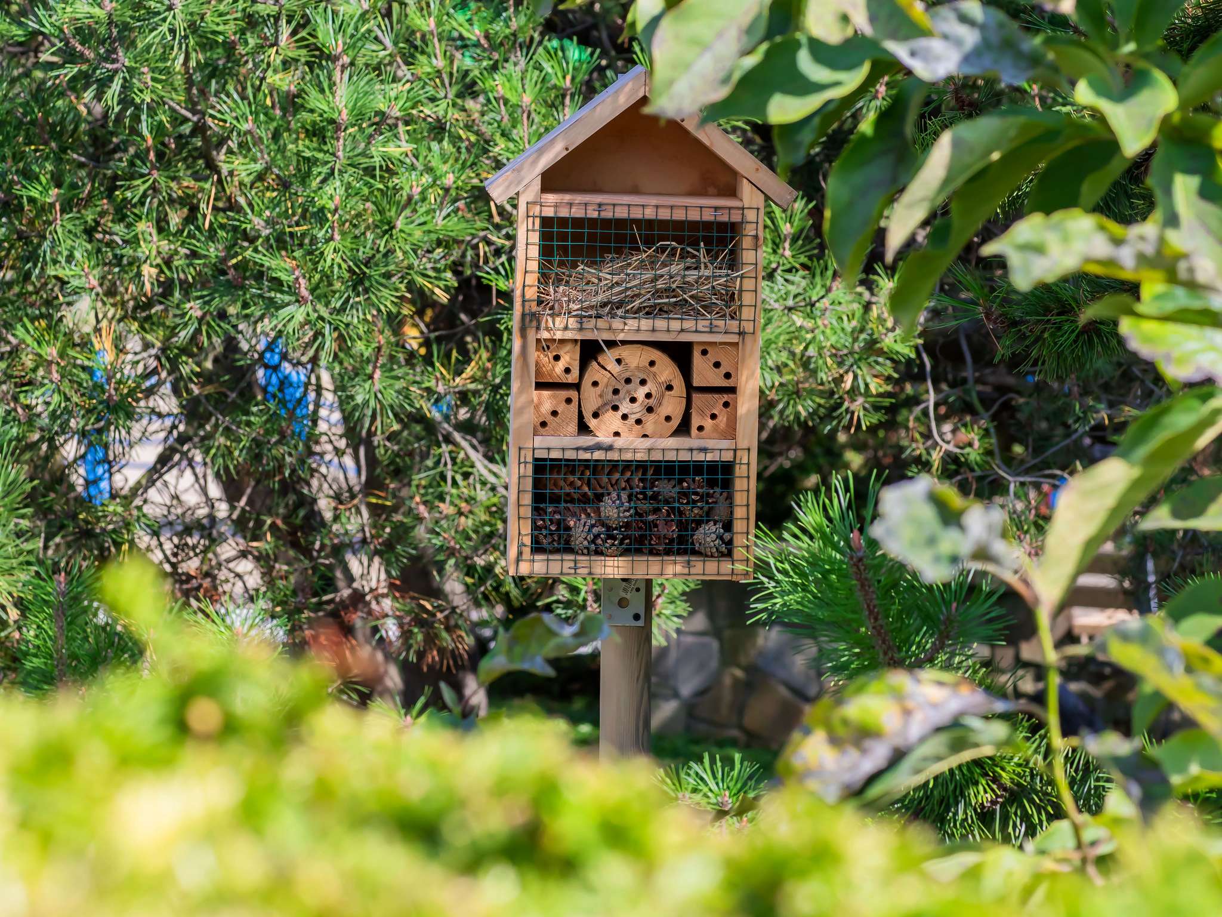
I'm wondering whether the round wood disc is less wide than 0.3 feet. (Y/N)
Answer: N
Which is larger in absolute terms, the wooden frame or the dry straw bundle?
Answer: the wooden frame
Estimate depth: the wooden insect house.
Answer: 6 feet
